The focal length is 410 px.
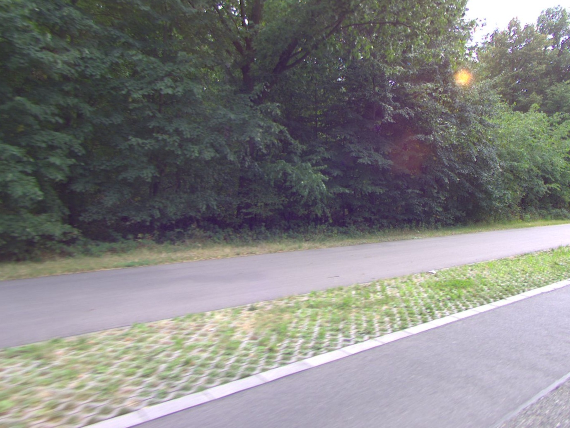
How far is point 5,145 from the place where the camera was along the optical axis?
25.9 ft

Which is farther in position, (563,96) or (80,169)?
(563,96)

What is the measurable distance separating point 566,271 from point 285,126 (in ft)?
30.0

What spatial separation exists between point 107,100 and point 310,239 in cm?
699

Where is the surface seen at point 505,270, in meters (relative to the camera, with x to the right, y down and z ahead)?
(4.39, 1.07, 8.05)

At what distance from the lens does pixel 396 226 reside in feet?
53.7

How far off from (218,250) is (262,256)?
4.13 ft

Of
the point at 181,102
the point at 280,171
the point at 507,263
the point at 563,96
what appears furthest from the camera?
the point at 563,96

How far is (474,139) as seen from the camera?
1803 cm

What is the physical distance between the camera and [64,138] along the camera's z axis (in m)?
9.84

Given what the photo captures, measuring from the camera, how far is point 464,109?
683 inches

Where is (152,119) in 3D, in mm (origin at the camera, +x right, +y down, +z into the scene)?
(-3384, -2321, 10550)

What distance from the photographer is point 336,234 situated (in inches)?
551

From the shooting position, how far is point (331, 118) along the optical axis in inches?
715

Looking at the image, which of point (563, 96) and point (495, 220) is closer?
point (495, 220)

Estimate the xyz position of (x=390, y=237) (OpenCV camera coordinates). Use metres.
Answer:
(3.48, 0.74, 13.40)

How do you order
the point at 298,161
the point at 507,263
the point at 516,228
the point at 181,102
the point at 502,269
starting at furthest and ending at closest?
the point at 516,228 → the point at 298,161 → the point at 181,102 → the point at 507,263 → the point at 502,269

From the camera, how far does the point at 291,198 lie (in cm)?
1542

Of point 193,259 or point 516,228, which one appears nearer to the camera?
point 193,259

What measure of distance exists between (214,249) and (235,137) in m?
3.23

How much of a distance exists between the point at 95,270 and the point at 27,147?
2.71 meters

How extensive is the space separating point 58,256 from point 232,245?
13.0 feet

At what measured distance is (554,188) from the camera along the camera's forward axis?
2716cm
